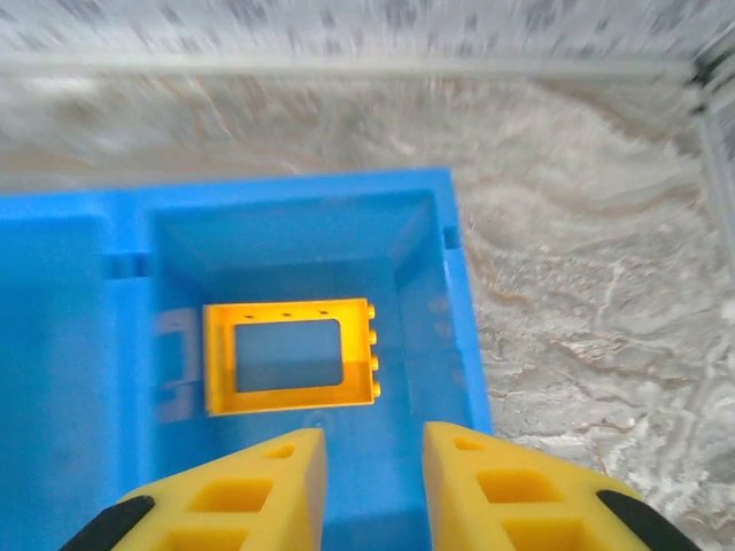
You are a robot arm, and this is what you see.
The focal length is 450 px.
the blue bin near <110, 274> camera depth: 19.0 cm.
the blue bin near <110, 274> horizontal offset from tool tip: Left 11.1 cm.
